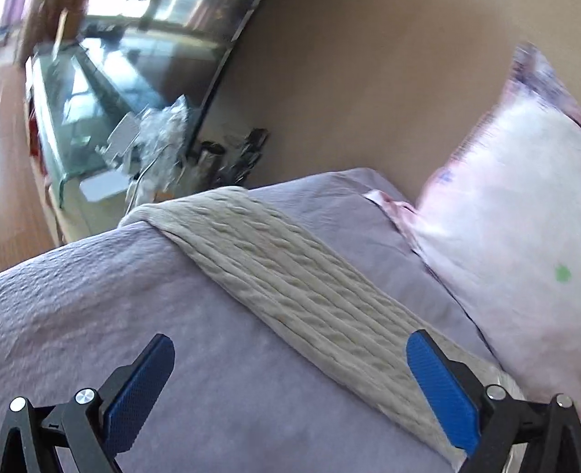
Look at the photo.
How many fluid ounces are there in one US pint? 16 US fluid ounces
Checking: how far is the beige wall at <361, 70> from my camera right now? Reply in plain English. About 48.1 centimeters.
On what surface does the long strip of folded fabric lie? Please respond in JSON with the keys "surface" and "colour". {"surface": "fabric-covered bed or similar soft furniture", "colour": "greyish purple"}
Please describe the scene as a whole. A beige, textured length of folded fabric stretches across a greyish-purple covering, beside a whitish pillow with faint pinkish patterning. Behind it are a plain brownish-beige wall and a glass-topped stand with assorted items, including crumpled clear plastic. The dark, blue-padded fingers of a gripper are visible along the lower edge.
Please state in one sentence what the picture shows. The picture shows a long, light-coloured strip of folded fabric lying on a greyish-purple cloth surface, with a pale patterned pillow to the right and a glass-topped stand in the background.
